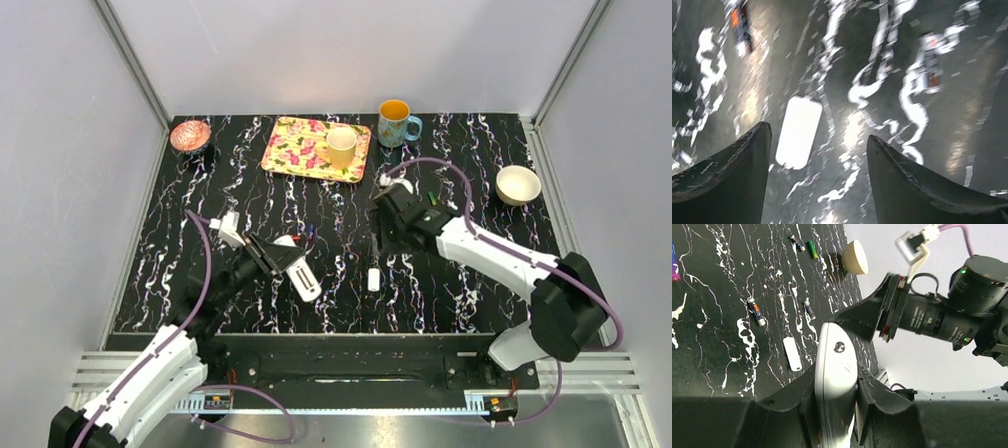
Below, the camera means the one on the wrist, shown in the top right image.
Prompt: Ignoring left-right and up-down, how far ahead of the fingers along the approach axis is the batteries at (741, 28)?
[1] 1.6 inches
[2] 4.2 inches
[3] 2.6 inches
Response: [2] 4.2 inches

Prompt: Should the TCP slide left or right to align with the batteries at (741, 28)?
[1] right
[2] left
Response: [2] left

